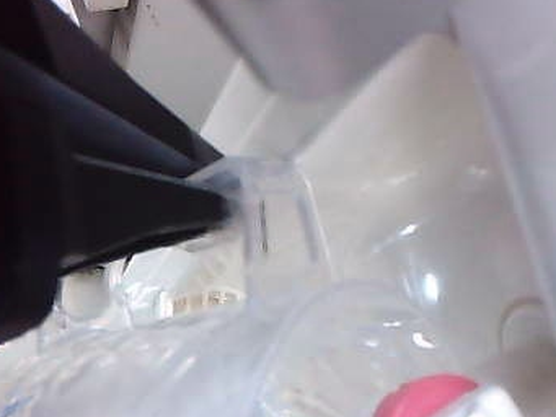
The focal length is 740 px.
[request] Judging from the image, how far is point 108,31 from point 155,2 (centimetres)? Answer in a sentence.
[reply] I'd say 5.2 centimeters.
[request] Find the depth of point 503,64. Use centimetres. Tell me briefly.
[reply] 9.0 centimeters.
[request] camera to point 108,31 distance pls
Use centimetres. Tell me briefly.
[reply] Close to 39.3 centimeters.
[request] Looking at this photo, what's the depth of point 165,15 (centimetres)? Tell me briefly.
[reply] 35.3 centimeters from the camera.
[request] distance from point 503,64 to point 101,69 (centimetres)? Tell me briefly.
[reply] Roughly 7.0 centimeters in a straight line.
